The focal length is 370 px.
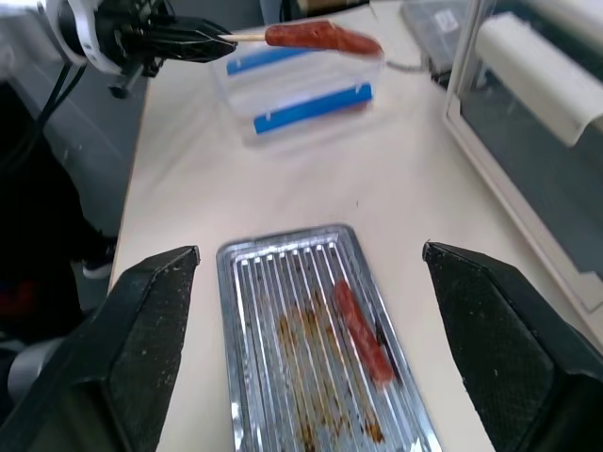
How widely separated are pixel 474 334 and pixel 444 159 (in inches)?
15.71

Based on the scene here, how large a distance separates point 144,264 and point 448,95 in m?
0.427

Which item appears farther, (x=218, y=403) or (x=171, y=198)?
(x=171, y=198)

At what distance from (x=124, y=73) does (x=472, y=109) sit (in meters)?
0.341

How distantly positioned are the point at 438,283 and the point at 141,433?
75 mm

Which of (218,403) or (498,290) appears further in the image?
(218,403)

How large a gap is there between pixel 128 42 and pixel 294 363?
0.298 m

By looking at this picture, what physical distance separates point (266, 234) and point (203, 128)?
0.211 meters

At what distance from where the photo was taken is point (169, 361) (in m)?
0.079

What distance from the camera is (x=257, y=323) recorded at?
1.075 ft

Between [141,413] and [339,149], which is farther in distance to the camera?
[339,149]

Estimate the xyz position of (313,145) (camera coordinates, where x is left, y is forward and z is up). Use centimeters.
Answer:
(-2.3, 47.3, 10.0)

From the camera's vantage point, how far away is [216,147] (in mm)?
487

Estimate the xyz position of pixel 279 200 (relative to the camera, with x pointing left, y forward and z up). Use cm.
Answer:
(1.8, 42.1, 2.7)

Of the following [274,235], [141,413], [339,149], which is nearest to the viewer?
[141,413]

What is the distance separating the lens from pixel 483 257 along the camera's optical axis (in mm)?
82

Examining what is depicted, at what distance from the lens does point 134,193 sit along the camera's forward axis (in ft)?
1.467

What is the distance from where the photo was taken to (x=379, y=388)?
0.949 feet

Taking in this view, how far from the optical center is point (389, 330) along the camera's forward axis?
31.4 centimetres

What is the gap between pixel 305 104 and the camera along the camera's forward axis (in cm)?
44.6

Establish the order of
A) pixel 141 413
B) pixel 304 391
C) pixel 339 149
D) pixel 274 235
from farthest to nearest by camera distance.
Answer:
pixel 339 149, pixel 274 235, pixel 304 391, pixel 141 413

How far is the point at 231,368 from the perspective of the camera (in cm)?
30.6

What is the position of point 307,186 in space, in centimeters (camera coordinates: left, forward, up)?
(-1.4, 43.0, 4.3)
